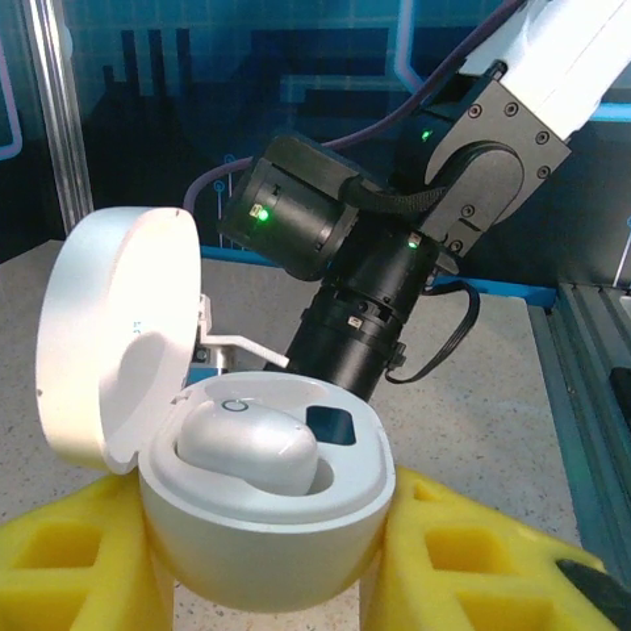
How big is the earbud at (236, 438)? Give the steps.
Physical span ≈ 2.0 cm
Edge pixels: (185, 420), (316, 466)
Apparent span = √((316 − 185)² + (466 − 420)²) = 139 px
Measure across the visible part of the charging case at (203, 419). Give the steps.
Physical span ≈ 5.9 cm
Edge pixels: (56, 262), (354, 580)
Apparent span = √((354 − 56)² + (580 − 262)²) = 436 px
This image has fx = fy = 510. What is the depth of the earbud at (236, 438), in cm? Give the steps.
Depth = focal length × physical span / apparent span = 510 × 2.0 / 139 = 7.3 cm
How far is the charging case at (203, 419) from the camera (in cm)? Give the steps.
Depth = focal length × physical span / apparent span = 510 × 5.9 / 436 = 6.9 cm
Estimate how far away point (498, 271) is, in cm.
67.3
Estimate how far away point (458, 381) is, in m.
0.463
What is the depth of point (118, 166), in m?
0.807
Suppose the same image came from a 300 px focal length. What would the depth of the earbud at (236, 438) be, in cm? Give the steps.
Depth = focal length × physical span / apparent span = 300 × 2.0 / 139 = 4.3 cm
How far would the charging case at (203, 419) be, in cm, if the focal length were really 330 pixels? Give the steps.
Depth = focal length × physical span / apparent span = 330 × 5.9 / 436 = 4.5 cm
